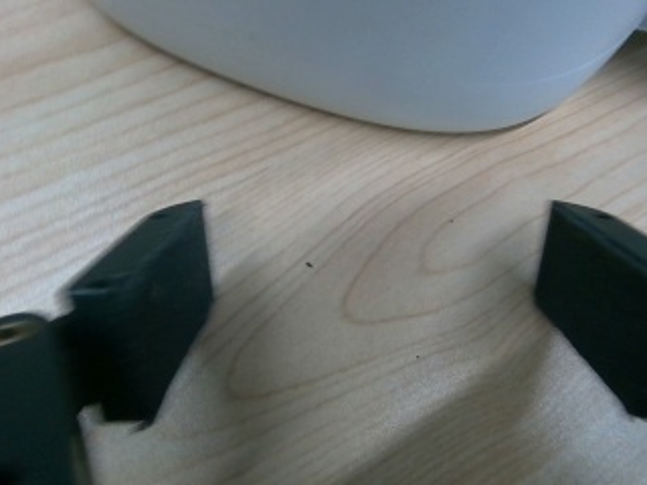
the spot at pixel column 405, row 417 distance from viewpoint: 9.2 cm
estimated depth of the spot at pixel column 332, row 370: 9.7 cm
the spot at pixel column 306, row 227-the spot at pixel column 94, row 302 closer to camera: the spot at pixel column 94, row 302
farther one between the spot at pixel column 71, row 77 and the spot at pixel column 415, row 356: the spot at pixel column 71, row 77
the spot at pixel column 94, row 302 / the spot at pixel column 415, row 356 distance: 6.5 cm
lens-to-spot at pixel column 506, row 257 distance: 10.6 cm
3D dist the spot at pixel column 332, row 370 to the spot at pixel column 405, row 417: 1.8 cm
